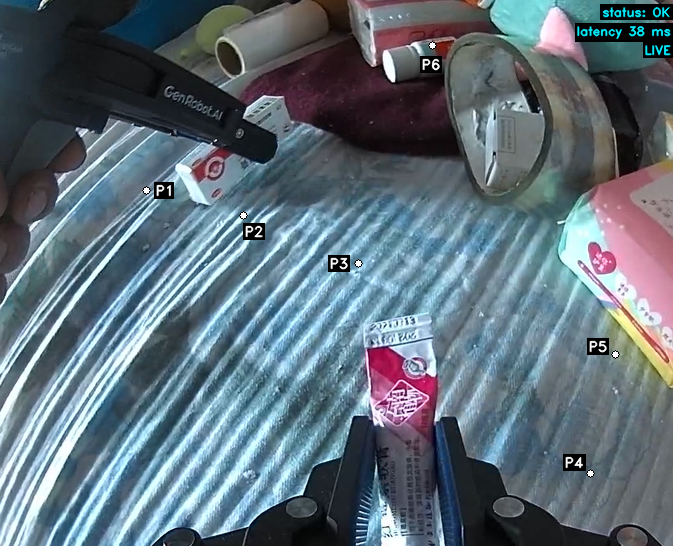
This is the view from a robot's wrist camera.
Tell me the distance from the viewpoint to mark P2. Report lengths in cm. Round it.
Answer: 21 centimeters
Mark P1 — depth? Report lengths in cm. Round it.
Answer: 24 centimeters
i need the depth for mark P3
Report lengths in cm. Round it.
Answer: 18 centimeters
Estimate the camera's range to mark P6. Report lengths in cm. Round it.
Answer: 24 centimeters
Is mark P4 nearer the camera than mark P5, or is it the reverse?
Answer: mark P4
